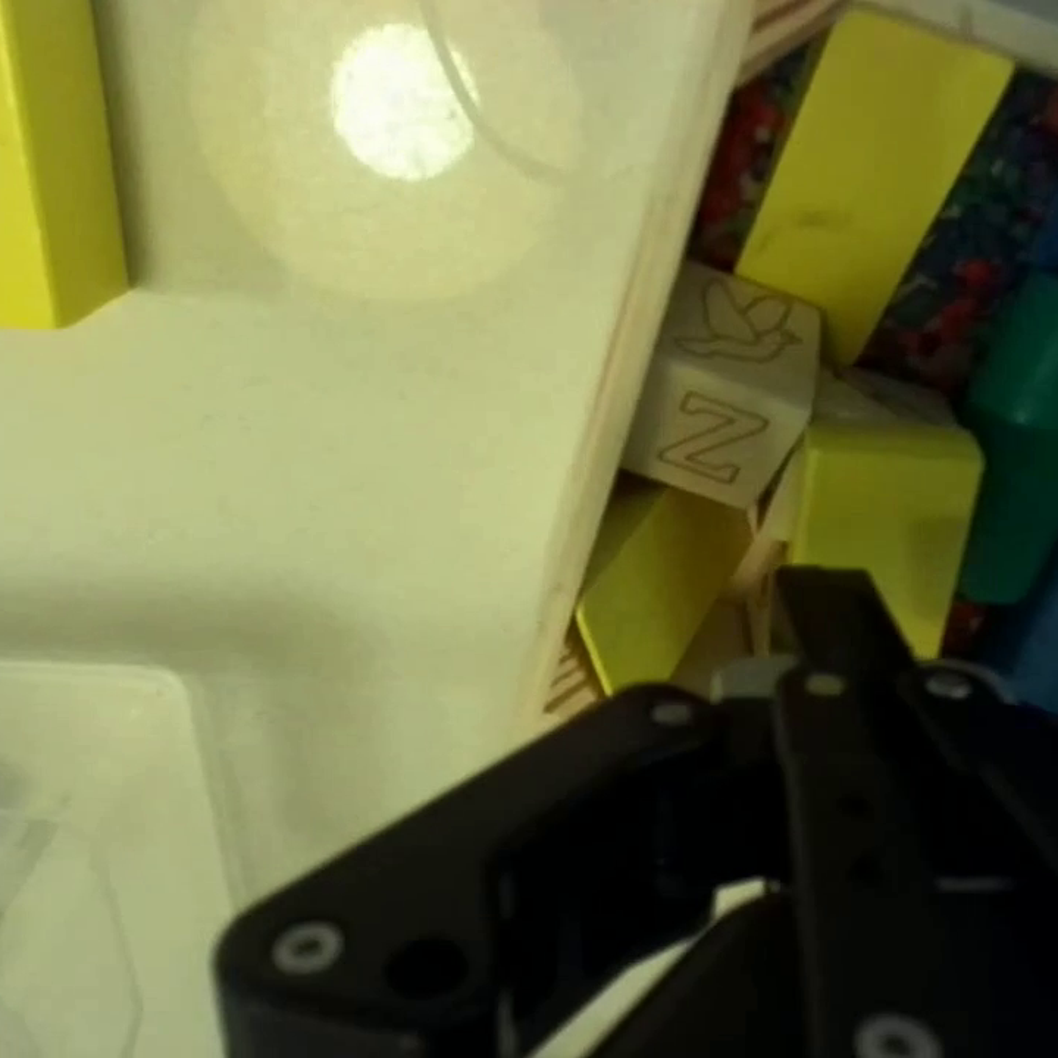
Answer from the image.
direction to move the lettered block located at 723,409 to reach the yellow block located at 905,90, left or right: right
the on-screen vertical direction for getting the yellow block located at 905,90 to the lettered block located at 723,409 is down
